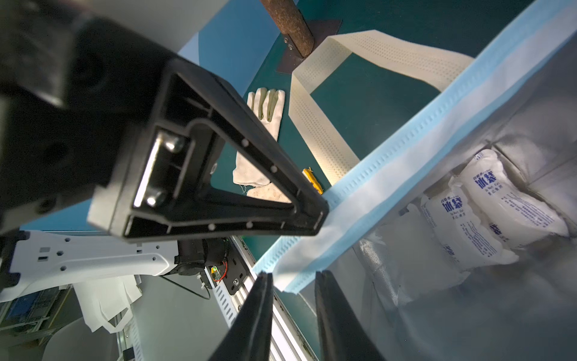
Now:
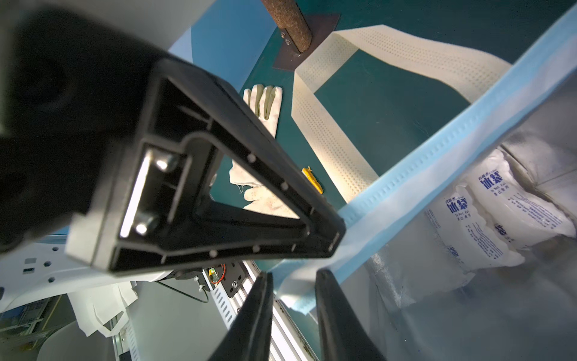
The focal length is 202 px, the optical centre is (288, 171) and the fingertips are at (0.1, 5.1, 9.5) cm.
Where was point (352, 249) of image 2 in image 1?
[337, 231]
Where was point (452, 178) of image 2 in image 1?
[429, 167]
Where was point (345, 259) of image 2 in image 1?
[332, 240]
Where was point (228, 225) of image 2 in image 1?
[226, 205]
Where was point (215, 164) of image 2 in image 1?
[215, 153]
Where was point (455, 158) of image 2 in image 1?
[427, 146]
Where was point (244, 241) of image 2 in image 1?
[238, 217]
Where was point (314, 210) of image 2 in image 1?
[300, 191]
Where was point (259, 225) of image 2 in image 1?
[253, 206]
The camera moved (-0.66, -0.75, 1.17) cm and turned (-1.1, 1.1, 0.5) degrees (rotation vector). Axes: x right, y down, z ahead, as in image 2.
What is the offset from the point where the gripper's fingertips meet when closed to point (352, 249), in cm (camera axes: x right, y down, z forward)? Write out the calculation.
Match in image 1: (337, 231)
Lens distortion: small
Corrected for the turn = (337, 231) rotated by (1.1, -1.1, -0.5) degrees = (333, 226)
Parallax in y = 226 - 249 = -23 px
Pixels from centre = 226 - 171 = 55 px
Depth = (focal length × move down - pixels from centre × move ahead) / parallax = (202 × (-0.75) - 55 × 1.17) / (-23) = (-151.5 - 64.35) / (-23) = -215.85 / (-23) = 9.4 cm
Right of the camera ≈ 3.0 cm
Down from the camera ≈ 3.4 cm
Offset = (right, down, depth) - fingertips = (3.0, 3.4, 9.4) - (0.1, 5.1, 9.5) = (2.9, -1.7, -0.1) cm
Would the fingertips close on that exact spot? maybe
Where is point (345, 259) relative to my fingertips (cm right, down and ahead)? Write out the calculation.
Match in image 1: (332, 240)
Lens distortion: small
Corrected for the turn = (332, 240) rotated by (1.1, -1.1, -0.5) degrees = (328, 235)
Parallax in y = 235 - 259 = -24 px
Pixels from centre = 235 - 171 = 64 px
Depth = (focal length × move down - pixels from centre × move ahead) / parallax = (202 × (-0.75) - 64 × 1.17) / (-24) = (-151.5 - 74.88) / (-24) = -226.38 / (-24) = 9.4 cm
Right of the camera ≈ 2.7 cm
Down from the camera ≈ 3.8 cm
Offset = (right, down, depth) - fingertips = (2.7, 3.8, 9.4) - (0.1, 5.1, 9.5) = (2.6, -1.3, -0.1) cm
Would the fingertips close on that exact spot? maybe
